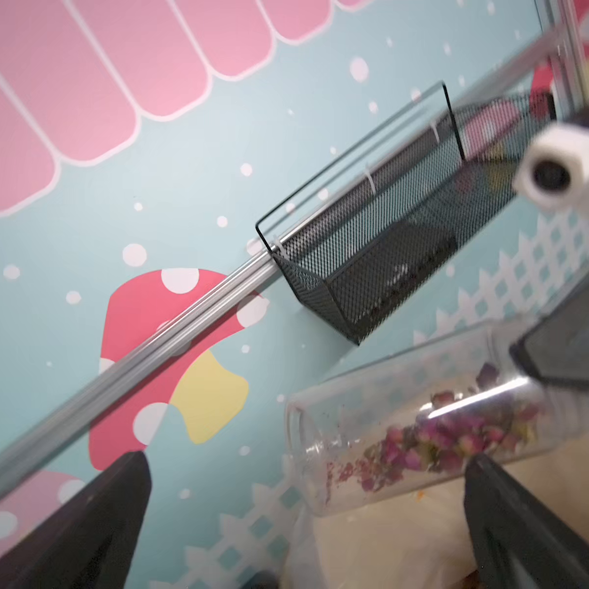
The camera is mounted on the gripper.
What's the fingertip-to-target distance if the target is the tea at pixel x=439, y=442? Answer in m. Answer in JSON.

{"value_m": 0.079}

